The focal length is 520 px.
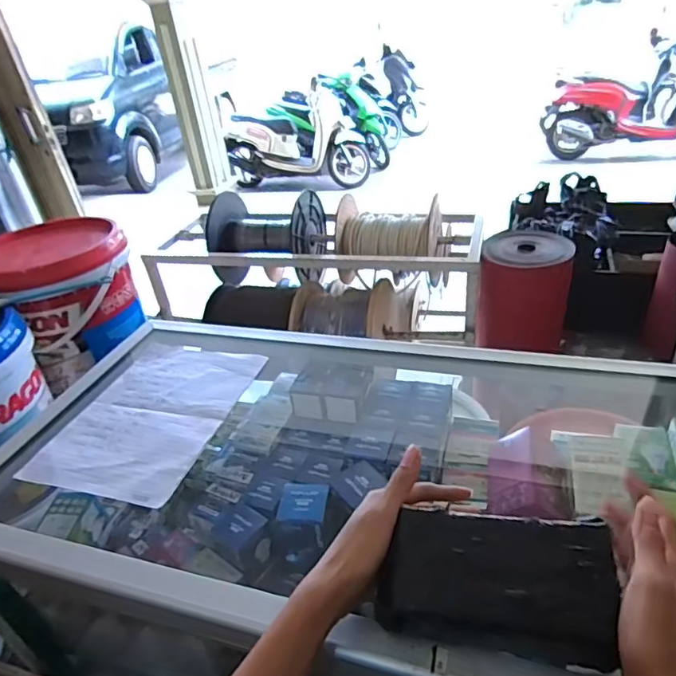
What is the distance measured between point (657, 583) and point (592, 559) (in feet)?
0.125

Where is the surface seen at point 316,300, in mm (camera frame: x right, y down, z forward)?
(-64, -105, 1512)

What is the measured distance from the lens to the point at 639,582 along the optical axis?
0.288 meters

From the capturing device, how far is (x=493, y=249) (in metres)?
1.434

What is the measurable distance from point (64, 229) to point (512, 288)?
3.715 feet

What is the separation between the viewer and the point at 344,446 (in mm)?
623

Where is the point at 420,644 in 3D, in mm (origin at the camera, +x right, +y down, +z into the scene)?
(57, 212, 348)

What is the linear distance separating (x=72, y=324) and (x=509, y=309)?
109.7 cm

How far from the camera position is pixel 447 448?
664mm

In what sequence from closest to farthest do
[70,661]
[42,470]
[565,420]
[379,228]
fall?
[42,470] < [70,661] < [565,420] < [379,228]

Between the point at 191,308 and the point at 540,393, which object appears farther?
the point at 191,308

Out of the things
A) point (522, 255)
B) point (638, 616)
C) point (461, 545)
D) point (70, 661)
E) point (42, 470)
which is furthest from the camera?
point (522, 255)

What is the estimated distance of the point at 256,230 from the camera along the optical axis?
170.6cm

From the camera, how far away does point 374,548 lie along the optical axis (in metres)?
0.339

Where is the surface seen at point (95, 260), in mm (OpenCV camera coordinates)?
(-518, -164, 1123)

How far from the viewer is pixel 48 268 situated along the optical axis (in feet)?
3.582

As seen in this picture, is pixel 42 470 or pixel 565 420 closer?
pixel 42 470

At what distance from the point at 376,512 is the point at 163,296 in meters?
1.578

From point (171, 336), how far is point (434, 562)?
21.60 inches

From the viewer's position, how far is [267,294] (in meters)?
1.657

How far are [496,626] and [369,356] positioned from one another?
0.421 meters

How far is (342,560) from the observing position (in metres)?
0.339
